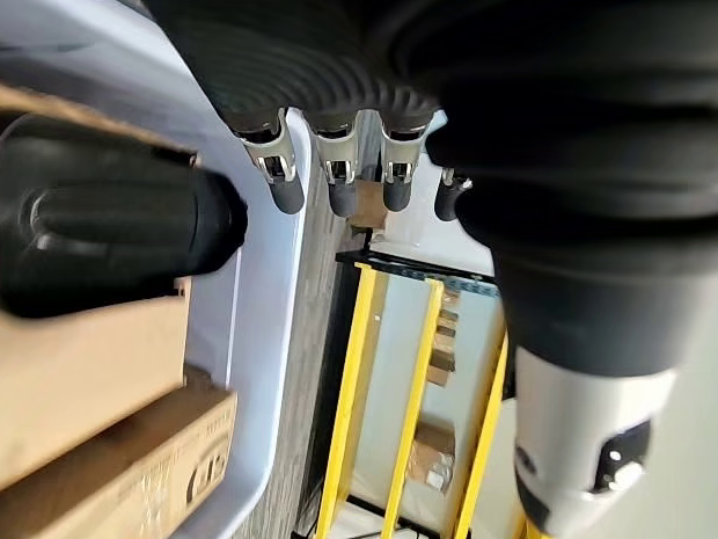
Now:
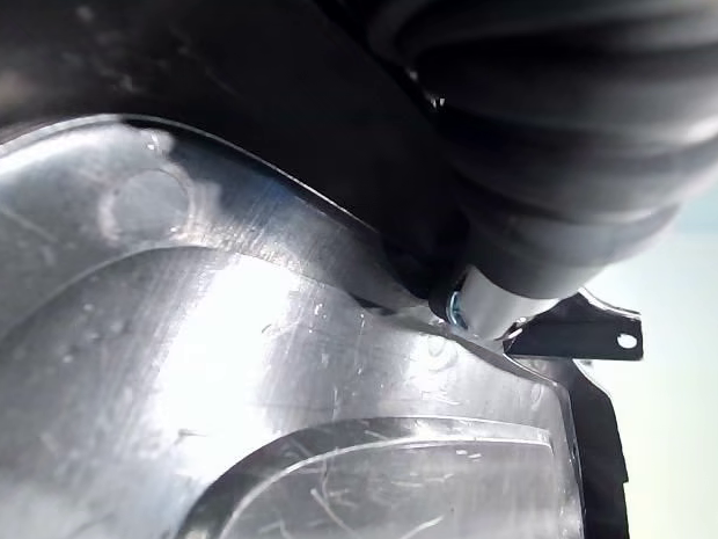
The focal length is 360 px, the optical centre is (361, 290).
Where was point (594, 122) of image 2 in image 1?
moved
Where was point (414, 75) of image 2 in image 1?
moved
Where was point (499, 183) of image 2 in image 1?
moved
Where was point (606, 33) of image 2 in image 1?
on the gripper
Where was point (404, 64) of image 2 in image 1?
moved
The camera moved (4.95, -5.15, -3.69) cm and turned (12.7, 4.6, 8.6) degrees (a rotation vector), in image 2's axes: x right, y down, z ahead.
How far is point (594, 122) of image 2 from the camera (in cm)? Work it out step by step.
In image 1: it moved, so can't triangulate
Depth ≈ 7.1 cm
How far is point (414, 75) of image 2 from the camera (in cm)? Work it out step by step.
In image 1: it moved, so can't triangulate
Depth ≈ 9.6 cm
